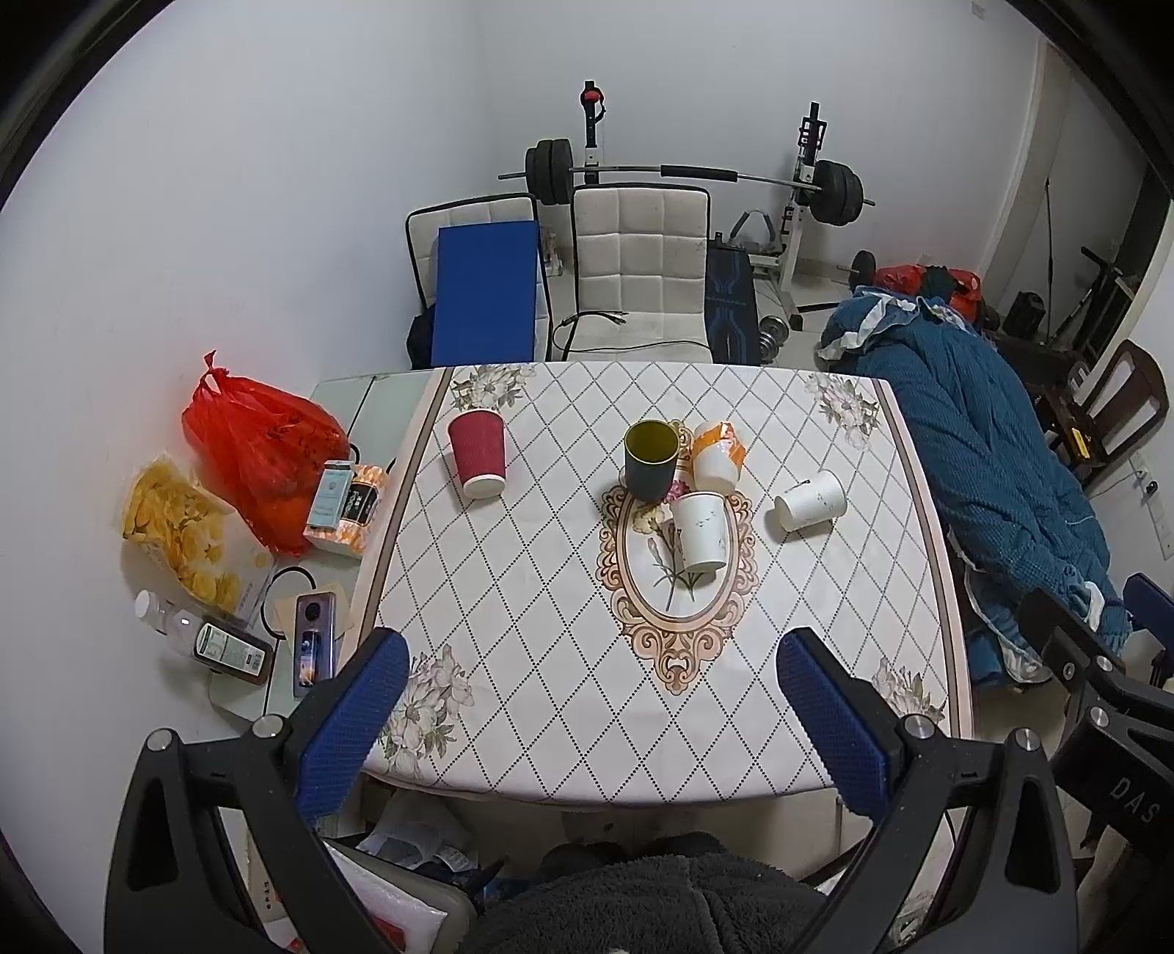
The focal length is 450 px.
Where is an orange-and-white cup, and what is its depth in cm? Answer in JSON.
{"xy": [719, 455], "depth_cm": 60.4}
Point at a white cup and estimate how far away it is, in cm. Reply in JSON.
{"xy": [698, 514], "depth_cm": 55.9}
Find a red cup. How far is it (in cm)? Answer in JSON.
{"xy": [475, 432], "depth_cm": 63.9}
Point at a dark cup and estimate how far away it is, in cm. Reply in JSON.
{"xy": [650, 442], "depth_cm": 59.6}
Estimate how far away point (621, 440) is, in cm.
71.1
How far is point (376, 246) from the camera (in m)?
0.99
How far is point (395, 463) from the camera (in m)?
0.72
